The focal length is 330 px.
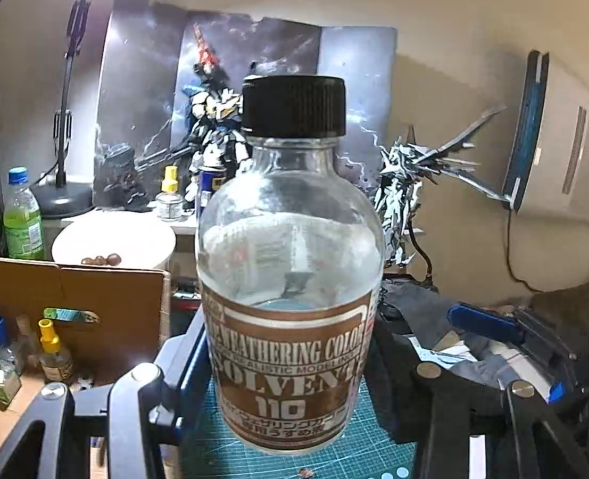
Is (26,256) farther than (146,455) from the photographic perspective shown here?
Yes

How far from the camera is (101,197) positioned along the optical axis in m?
0.477

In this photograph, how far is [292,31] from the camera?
0.568 metres

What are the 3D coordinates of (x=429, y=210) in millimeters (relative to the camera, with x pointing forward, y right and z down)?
(813, 354, -74)

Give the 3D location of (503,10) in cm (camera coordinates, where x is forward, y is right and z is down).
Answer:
(63.5, 61.3, -65.2)

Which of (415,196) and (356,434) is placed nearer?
(356,434)

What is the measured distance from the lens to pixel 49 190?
18.11 inches

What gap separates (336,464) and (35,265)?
403mm

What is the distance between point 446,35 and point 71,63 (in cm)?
83.5

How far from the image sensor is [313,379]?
0.240ft

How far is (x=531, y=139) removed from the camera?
713mm

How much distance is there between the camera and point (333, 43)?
22.75 inches

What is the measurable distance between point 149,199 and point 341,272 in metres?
0.529

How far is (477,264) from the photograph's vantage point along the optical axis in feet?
3.105

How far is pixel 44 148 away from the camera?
493mm

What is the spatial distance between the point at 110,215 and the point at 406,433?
1.633 ft

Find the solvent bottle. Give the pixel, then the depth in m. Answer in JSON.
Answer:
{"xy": [290, 261], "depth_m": 0.066}

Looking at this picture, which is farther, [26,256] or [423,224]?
[423,224]
